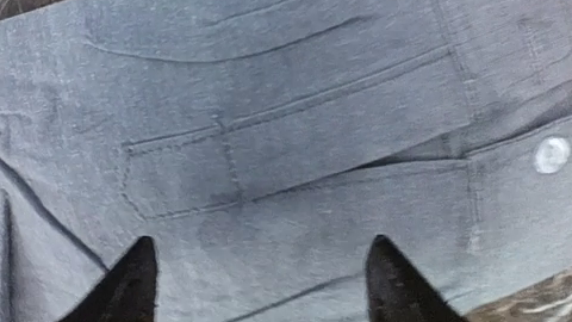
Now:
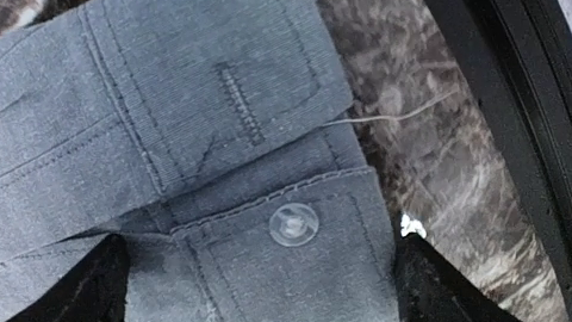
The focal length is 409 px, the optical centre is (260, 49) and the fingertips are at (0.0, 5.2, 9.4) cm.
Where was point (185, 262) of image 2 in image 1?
[468, 186]
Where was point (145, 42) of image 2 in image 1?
out of view
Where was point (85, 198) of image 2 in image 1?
[399, 122]
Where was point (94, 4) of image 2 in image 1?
out of view
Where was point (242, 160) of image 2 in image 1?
[531, 95]
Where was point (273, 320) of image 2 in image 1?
[516, 242]
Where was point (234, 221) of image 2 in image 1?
[514, 148]
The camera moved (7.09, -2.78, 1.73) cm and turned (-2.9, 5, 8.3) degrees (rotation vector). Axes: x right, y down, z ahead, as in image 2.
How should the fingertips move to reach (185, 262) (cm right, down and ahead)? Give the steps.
In image 1: (468, 186)
Lens distortion: too large to triangulate
Depth ≈ 8.9 cm
Right of the camera ≈ -1.8 cm
Down from the camera ≈ 5.2 cm
Offset = (right, down, depth) - fingertips = (-1.8, 5.2, 8.9) - (0.0, 5.2, 9.4) = (-1.8, 0.0, -0.5) cm
Between the fingers? yes
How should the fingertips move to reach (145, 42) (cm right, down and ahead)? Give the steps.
In image 1: out of view, so can't triangulate
Depth ≈ 8.7 cm
Right of the camera = (x - centre x) × depth / focal length = (145 - 260) × 8.7 / 409 = -2.4 cm
Down from the camera = (y - centre y) × depth / focal length = (42 - 49) × 8.7 / 409 = -0.1 cm
Offset = (right, down, depth) - fingertips = (-2.4, -0.1, 8.7) - (0.0, 5.2, 9.4) = (-2.4, -5.3, -0.7) cm
Between the fingers? no
